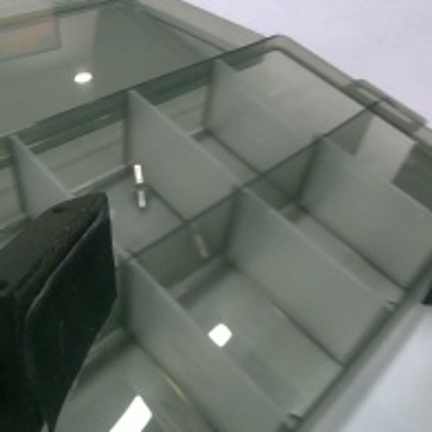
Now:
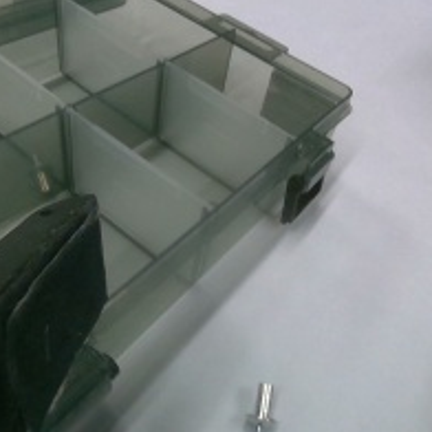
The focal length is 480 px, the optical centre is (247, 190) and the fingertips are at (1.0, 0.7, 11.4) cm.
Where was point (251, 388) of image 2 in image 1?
out of view
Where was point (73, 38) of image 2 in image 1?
[223, 99]
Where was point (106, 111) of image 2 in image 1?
[266, 184]
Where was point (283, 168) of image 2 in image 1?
out of view
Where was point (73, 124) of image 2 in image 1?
[246, 201]
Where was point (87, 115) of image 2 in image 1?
[258, 194]
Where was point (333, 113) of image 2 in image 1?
out of view
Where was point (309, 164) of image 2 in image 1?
out of view
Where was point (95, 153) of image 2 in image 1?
[266, 231]
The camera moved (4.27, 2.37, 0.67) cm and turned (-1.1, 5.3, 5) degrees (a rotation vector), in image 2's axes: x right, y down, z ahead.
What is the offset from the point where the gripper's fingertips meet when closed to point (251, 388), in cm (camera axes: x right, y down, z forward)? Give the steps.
In image 1: out of view, so can't triangulate
Depth by eye ≈ 14.9 cm
Right of the camera = (x − centre x) × depth / focal length = (251 − 247) × 14.9 / 480 = 0.1 cm
Down from the camera = (y − centre y) × depth / focal length = (388 − 190) × 14.9 / 480 = 6.1 cm
From the fingertips = (right, down, depth) − fingertips = (0.1, 6.1, 14.9) − (1.0, 0.7, 11.4) = (-0.9, 5.4, 3.5) cm
Between the fingers? no
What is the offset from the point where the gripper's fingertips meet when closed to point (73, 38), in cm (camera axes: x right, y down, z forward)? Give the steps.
In image 1: (223, 99)
Lens distortion: small
With the camera's turn undone = (223, 99) rotated by (1.1, -5.3, -5) degrees = (170, 93)
Disparity in x = 170 − 73 = 97 px
Pixels from centre = 170 − 247 = -77 px
Depth = (focal length × move right − pixels from centre × move ahead) / disparity = (480 × 4.27 − (-77) × 0.67) / 97 = (2049.6 − (-51.59)) / 97 = 2101.19 / 97 = 21.7 cm
Right of the camera = (x − centre x) × depth / focal length = (73 − 247) × 21.7 / 480 = -7.9 cm
Down from the camera = (y − centre y) × depth / focal length = (38 − 190) × 21.7 / 480 = -6.9 cm
From the fingertips = (right, down, depth) − fingertips = (-7.9, -6.9, 21.7) − (1.0, 0.7, 11.4) = (-8.9, -7.6, 10.3) cm
Between the fingers? no
